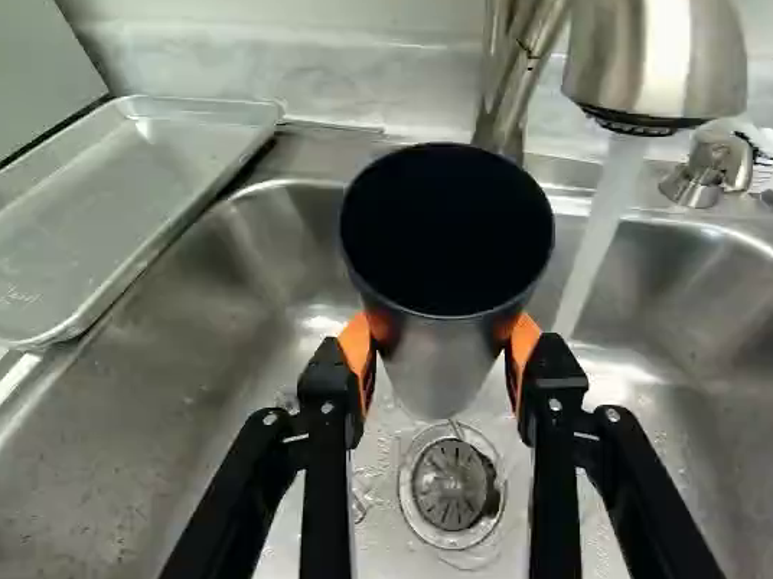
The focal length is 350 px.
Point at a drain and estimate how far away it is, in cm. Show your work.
Location: (450, 490)
Opposite edges: (400, 497), (496, 477)
Span in pixels = √((496 - 400)² + (497 - 477)²) = 98 px
Real span ≈ 10.3 cm
Depth = focal length × real span / span in pixels = 350 × 10.3 / 98 = 36.8 cm
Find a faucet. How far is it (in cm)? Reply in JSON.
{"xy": [656, 59], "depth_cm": 9.3}
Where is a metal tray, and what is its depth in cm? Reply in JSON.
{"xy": [64, 228], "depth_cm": 30.6}
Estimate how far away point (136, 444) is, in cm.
28.1
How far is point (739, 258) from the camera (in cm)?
31.0
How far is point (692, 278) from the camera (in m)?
0.335
